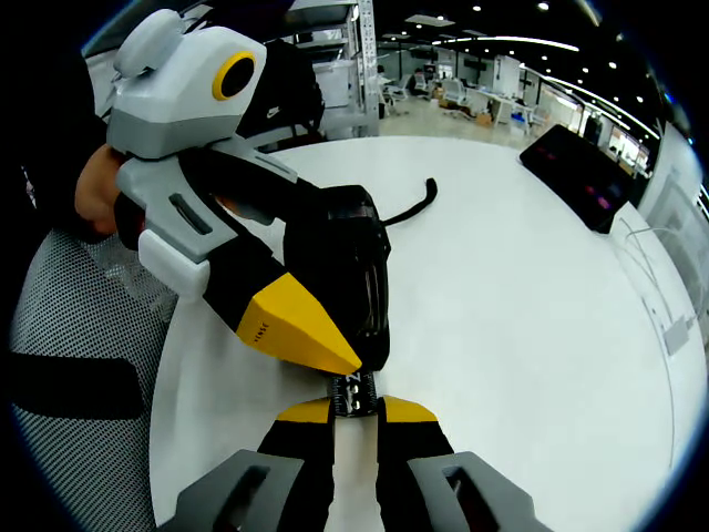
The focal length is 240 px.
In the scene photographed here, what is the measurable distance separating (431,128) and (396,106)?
1217 millimetres

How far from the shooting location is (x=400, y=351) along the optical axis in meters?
0.14

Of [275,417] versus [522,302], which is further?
[522,302]

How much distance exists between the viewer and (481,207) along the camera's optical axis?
22.5 cm

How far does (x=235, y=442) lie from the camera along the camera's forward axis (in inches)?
4.24

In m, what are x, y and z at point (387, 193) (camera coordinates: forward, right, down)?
(0.263, 0.036, -0.105)

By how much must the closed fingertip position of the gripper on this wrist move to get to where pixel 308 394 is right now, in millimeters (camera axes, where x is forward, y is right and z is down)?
(5, -34, 7)

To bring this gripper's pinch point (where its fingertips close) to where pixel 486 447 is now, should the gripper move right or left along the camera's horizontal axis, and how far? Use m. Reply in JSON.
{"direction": "right", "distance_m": 0.072}

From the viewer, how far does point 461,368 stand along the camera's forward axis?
130 mm

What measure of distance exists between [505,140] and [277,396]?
350.7 centimetres

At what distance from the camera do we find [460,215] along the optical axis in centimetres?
21.9

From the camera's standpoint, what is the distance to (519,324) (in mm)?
141

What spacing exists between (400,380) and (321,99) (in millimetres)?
1186

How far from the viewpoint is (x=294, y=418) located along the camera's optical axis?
0.08m

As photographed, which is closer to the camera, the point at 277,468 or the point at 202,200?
the point at 277,468

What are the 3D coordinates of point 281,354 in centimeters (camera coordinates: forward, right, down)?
(9.0, -3.1, 3.0)

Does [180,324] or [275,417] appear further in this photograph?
[180,324]

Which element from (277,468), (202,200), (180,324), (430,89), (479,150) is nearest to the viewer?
(277,468)

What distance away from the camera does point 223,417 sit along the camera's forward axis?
118mm

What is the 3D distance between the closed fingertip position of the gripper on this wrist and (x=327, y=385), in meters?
0.02

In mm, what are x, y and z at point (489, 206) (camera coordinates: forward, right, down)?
(226, 150, -85)

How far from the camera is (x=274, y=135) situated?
2.792 feet

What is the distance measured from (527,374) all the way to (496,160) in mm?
365

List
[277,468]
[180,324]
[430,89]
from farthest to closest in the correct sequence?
[430,89], [180,324], [277,468]

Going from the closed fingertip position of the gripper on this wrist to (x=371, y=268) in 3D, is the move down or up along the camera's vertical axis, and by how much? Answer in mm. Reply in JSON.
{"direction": "up", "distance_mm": 67}

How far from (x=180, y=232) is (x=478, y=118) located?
13.176 ft

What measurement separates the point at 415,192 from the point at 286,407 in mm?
256
